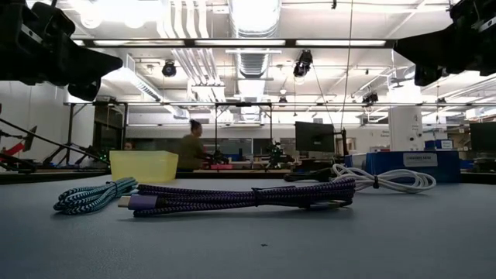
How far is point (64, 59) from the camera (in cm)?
35.3
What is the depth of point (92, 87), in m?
0.458
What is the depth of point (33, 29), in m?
0.353
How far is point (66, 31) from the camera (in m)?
0.397
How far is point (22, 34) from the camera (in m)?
0.291
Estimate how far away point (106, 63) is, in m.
0.373
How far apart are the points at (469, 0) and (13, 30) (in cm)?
59.1
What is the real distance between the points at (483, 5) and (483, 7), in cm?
0.2
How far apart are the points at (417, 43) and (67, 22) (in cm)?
52.8
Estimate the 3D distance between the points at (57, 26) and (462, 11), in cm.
60.6
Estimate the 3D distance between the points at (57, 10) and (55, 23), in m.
0.020
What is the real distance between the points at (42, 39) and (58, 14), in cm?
5.1
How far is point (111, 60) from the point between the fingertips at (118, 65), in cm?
1.2
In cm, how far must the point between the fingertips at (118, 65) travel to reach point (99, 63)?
2.5
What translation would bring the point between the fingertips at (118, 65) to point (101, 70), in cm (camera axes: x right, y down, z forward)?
-2.0, 1.0, -1.2
